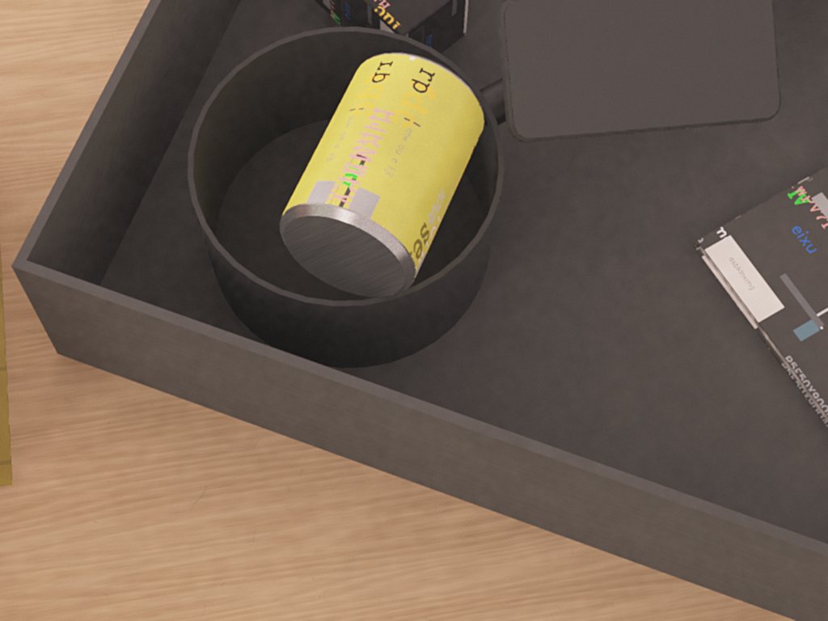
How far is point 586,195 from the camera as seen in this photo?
0.960 m

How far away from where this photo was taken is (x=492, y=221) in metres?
0.852

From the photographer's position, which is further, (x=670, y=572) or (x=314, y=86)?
(x=314, y=86)

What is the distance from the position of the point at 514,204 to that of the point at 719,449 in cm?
18.9

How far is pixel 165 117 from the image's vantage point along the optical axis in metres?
0.946

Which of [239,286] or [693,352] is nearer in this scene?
[239,286]

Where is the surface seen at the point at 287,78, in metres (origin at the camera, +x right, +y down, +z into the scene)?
(-0.073, -0.133, 0.920)

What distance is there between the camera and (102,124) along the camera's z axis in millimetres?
850

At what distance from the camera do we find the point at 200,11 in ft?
3.097

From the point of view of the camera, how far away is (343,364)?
0.908 meters

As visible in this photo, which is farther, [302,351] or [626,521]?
[302,351]

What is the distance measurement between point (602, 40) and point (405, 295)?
174mm

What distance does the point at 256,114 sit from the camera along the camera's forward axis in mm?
931

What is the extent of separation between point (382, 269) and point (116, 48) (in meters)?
0.298

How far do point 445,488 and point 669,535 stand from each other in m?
0.133

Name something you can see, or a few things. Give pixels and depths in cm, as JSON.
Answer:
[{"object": "can", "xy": [383, 175], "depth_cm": 78.9}]

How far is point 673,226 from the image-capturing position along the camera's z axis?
952mm

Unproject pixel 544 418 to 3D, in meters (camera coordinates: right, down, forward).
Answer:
(0.074, 0.061, 0.904)
